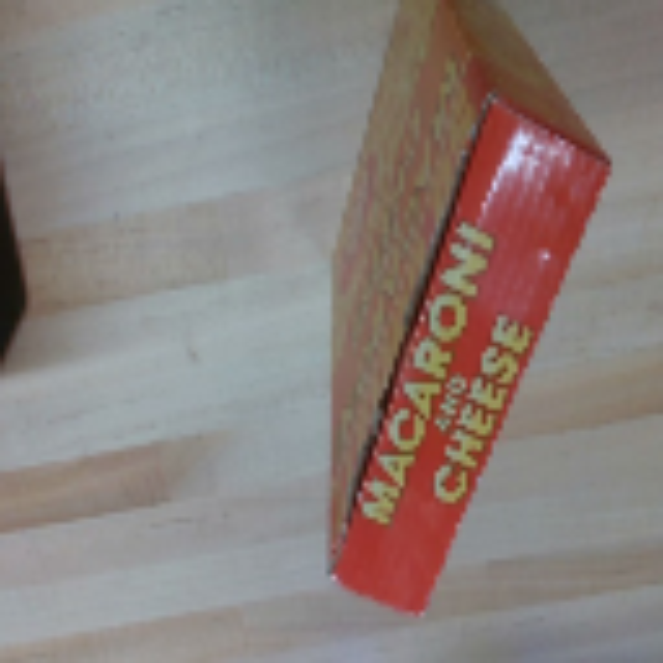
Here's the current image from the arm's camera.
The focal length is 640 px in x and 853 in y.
[request] How far away does the spot at pixel (x=396, y=38) sit from the point where this was shot?
[reply] Somewhere near 278 mm.
[request] Estimate the distance from the camera to the spot at pixel (x=23, y=473).
[reply] 386 mm.
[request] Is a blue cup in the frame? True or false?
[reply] false
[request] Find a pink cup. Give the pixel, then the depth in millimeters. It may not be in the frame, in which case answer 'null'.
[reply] null
